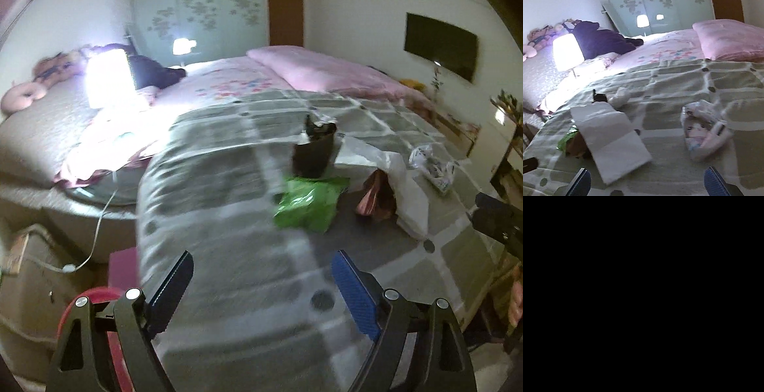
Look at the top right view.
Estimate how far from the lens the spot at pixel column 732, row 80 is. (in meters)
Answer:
0.292
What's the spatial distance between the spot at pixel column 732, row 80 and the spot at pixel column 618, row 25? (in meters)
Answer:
3.482
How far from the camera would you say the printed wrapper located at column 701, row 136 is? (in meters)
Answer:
0.159
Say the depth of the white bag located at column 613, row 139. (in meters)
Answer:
0.184
